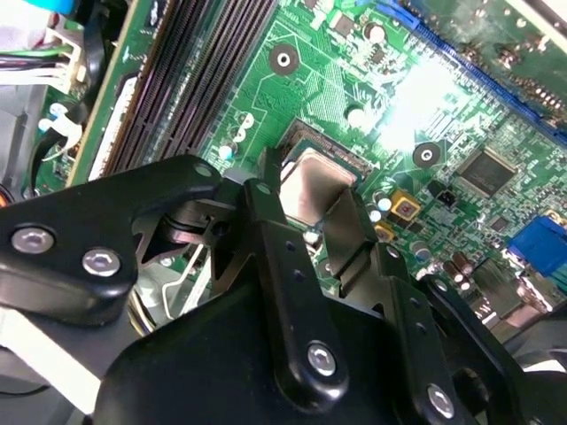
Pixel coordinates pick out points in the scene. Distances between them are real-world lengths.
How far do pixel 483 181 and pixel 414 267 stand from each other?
56 mm

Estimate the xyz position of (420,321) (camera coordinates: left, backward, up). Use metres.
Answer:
(-0.035, -0.089, -0.029)

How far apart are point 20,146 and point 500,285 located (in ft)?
0.81

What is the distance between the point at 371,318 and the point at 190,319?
4.8cm

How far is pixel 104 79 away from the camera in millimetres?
110

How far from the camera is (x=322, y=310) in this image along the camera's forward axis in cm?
7.6

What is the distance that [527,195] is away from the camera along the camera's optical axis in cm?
16.5

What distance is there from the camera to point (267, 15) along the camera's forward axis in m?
0.13

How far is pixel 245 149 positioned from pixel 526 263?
0.15m

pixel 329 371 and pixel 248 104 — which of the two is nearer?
pixel 329 371

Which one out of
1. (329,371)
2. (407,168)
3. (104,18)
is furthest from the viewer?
(407,168)

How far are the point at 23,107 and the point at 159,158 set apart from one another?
0.233ft

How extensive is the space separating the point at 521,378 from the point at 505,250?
10.4cm

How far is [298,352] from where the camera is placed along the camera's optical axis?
0.207 ft

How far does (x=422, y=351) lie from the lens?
7.9cm

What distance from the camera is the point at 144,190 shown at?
8.9 centimetres

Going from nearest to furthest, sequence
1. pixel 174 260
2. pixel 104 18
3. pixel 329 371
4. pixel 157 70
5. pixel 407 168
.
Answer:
pixel 329 371, pixel 104 18, pixel 157 70, pixel 407 168, pixel 174 260

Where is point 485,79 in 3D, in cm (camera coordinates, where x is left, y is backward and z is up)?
(-7.7, -13.2, 5.0)

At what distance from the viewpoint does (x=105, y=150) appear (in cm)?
14.2

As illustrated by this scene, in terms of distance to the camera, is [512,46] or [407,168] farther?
[407,168]

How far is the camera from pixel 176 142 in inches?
6.08

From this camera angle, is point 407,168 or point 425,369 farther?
point 407,168

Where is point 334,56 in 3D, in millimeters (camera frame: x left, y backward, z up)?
(-21, -139, 61)
